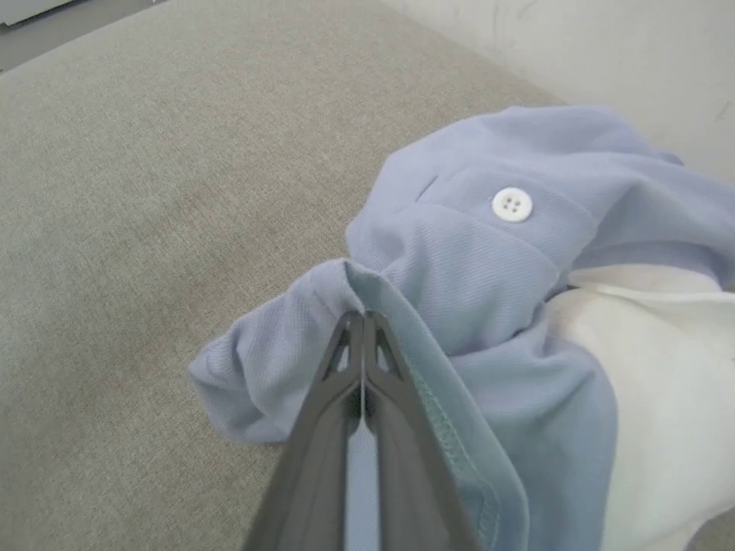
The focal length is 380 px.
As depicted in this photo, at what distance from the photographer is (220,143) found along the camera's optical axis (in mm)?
265

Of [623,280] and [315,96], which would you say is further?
[315,96]

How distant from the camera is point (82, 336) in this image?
20.3 centimetres

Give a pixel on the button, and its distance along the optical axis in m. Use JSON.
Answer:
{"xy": [512, 205], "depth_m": 0.125}

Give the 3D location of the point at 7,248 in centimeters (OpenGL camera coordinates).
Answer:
(-23.7, 1.8, -23.9)

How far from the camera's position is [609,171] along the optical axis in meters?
0.14

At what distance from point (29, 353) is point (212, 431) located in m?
0.12

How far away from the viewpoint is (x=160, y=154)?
262mm

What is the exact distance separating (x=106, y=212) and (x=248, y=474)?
189mm

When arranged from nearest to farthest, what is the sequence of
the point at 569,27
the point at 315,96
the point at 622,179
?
the point at 622,179 < the point at 315,96 < the point at 569,27

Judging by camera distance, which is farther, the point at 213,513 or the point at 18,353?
the point at 18,353

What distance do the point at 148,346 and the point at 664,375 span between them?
22.8 cm

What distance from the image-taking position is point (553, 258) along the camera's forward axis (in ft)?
0.40

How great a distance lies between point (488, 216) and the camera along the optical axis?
0.12m

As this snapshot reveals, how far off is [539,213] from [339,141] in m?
0.17

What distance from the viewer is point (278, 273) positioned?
0.679 ft

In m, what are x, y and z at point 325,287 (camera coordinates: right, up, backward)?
(-0.011, -0.003, -0.101)

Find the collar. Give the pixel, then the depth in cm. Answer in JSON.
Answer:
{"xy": [665, 383], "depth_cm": 13.1}

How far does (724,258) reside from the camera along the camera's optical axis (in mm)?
169
